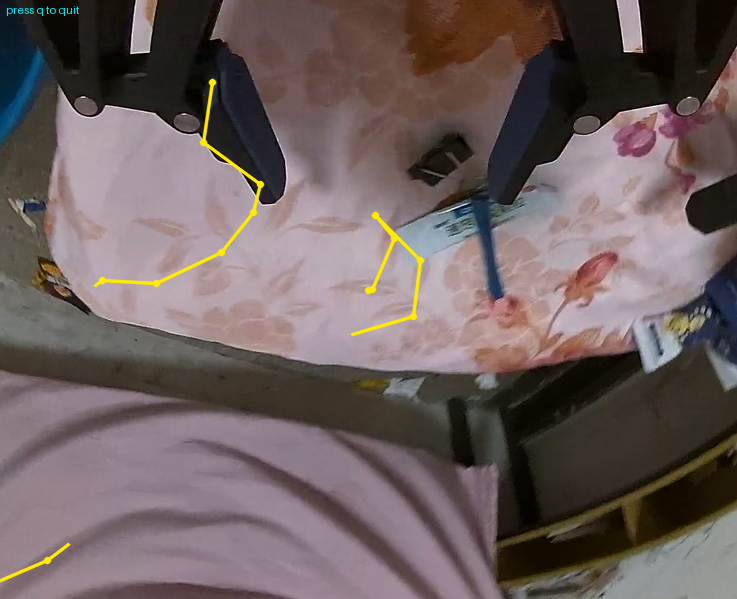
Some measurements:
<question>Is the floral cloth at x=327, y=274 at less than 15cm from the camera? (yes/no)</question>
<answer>No</answer>
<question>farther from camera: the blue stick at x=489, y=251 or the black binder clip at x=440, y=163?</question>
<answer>The farther one is the blue stick.</answer>
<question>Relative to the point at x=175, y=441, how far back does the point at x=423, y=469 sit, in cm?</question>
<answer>The gap is 23.1cm.</answer>
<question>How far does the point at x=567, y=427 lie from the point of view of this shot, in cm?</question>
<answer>117.0cm or so.</answer>
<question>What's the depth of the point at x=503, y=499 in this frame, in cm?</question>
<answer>114.7cm.</answer>
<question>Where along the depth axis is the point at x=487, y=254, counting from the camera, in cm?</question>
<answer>Close to 17.8cm.</answer>
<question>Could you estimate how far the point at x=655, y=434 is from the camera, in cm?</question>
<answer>84.0cm.</answer>
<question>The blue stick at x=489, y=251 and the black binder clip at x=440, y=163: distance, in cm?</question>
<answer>Somewhere around 5.6cm.</answer>
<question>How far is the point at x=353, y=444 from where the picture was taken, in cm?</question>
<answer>Roughly 92.6cm from the viewpoint.</answer>
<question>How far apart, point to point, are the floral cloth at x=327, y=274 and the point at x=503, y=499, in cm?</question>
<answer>Close to 130.8cm.</answer>
